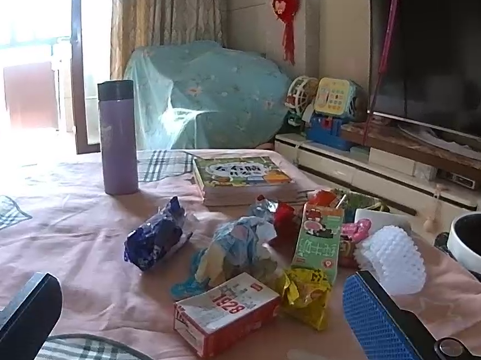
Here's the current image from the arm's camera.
**Question:** If a zoomed-in crop is centered on the yellow wrapper seen at (306, 294) and I want it on the purple flask seen at (118, 138) instead, which way do I slide the crop, right or left?
**Answer:** left

**Question:** Would the yellow wrapper seen at (306, 294) need a longer hook than the purple flask seen at (118, 138) to pull it in to the camera?
**Answer:** no

**Question:** To push the crumpled pale-blue wrapper seen at (235, 248) away from the purple flask seen at (118, 138), should I put my hand on the right or left side of the crumpled pale-blue wrapper seen at (235, 248), as seen from the camera?
**Answer:** left

**Question:** Consider two claims. First: the dark-blue wrapper seen at (157, 240) is farther from the lens than the purple flask seen at (118, 138). Second: the purple flask seen at (118, 138) is farther from the lens than the dark-blue wrapper seen at (157, 240). Which one is wrong, the second claim or the first claim?
**Answer:** the first claim

**Question:** Should a planner that only sees the right half of the picture be able to grasp the dark-blue wrapper seen at (157, 240)?
**Answer:** no

**Question:** If a push sent the dark-blue wrapper seen at (157, 240) sliding away from the yellow wrapper seen at (306, 294), which direction would it head from the camera's viewpoint, right or left?
**Answer:** left

